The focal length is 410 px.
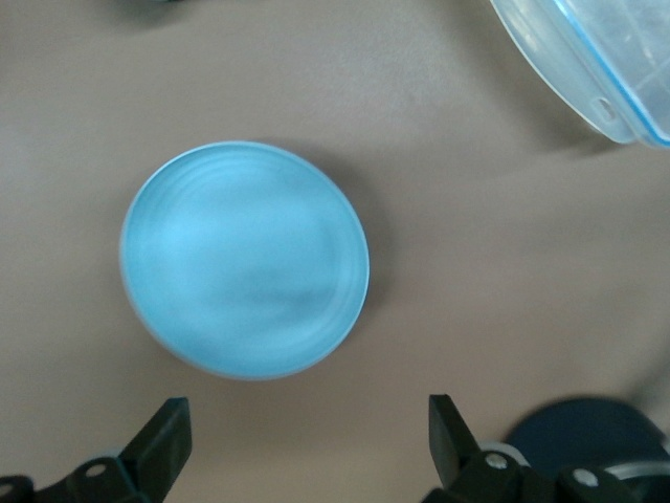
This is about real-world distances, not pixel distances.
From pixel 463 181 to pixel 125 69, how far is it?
0.887 feet

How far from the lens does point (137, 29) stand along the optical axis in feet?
0.955

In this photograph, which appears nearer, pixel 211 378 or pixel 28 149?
pixel 28 149

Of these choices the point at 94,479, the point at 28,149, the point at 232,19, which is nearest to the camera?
the point at 94,479

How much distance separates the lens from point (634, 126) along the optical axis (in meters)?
0.240

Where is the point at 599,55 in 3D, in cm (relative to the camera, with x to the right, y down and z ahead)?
(14.8, -11.2, 22.7)

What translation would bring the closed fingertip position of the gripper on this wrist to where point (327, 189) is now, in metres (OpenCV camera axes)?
(0.003, -0.109, 0.146)

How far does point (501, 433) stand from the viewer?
389 mm

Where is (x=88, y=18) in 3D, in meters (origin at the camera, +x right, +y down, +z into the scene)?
(-0.180, -0.169, 0.290)

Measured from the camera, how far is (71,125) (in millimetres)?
313

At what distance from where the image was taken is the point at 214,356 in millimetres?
360

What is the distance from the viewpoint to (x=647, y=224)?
0.324 metres

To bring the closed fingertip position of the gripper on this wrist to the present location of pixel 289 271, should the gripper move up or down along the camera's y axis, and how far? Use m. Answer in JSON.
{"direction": "up", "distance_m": 0.044}

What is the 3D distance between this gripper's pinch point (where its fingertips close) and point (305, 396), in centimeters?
23.3

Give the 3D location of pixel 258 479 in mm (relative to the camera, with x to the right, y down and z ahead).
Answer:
(-82, 233, 414)

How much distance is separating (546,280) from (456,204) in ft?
0.339

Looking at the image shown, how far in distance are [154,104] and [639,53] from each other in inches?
12.74

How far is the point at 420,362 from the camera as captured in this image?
0.367 metres

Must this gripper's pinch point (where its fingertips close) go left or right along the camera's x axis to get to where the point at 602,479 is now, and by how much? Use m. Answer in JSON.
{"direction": "right", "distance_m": 0.072}

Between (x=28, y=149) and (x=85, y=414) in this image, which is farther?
(x=85, y=414)

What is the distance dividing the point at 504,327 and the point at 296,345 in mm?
183

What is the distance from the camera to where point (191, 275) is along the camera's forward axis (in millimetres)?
343

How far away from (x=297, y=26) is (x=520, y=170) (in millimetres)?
199

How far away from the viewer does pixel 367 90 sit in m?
0.300

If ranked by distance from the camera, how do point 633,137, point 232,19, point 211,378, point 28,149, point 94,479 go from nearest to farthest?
point 94,479 → point 633,137 → point 232,19 → point 28,149 → point 211,378

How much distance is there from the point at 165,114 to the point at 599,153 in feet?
1.096

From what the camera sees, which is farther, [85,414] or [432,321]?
[85,414]
